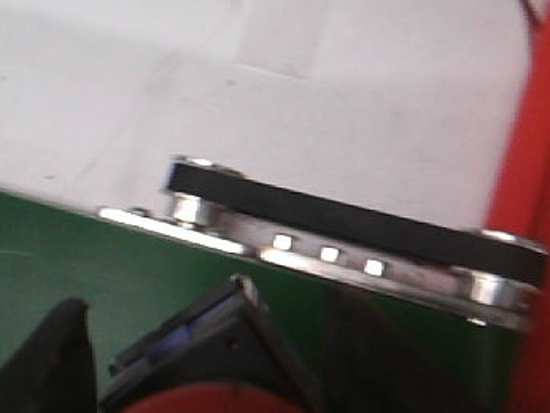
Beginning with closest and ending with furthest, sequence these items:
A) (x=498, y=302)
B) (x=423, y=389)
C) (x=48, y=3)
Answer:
1. (x=423, y=389)
2. (x=498, y=302)
3. (x=48, y=3)

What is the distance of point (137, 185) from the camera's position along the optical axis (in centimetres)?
30.0

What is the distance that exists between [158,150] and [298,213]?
0.09 m

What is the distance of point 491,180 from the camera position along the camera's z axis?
0.991 feet

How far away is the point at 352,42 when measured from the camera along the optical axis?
309 millimetres

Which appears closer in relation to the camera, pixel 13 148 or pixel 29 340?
pixel 29 340

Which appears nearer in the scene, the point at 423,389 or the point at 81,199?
the point at 423,389

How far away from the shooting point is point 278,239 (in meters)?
0.23

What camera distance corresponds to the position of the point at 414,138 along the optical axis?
305 mm

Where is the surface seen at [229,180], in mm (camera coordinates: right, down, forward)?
(-14, -8, 248)

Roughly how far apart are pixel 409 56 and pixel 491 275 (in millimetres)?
112

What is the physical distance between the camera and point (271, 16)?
0.31m

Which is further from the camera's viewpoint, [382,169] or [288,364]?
[382,169]

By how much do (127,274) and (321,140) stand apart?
0.11m

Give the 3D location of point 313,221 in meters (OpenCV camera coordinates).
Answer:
(0.012, 0.004, 0.238)

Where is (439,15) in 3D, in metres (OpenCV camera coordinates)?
(0.064, -0.075, 0.310)

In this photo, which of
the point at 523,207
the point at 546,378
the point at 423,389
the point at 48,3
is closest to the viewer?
the point at 423,389

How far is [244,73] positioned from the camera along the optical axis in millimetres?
307

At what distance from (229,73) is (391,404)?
0.23 metres

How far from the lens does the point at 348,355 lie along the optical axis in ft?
0.34

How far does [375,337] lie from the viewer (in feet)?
0.33

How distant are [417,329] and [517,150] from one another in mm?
77

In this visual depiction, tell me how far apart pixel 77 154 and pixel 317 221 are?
0.11 meters
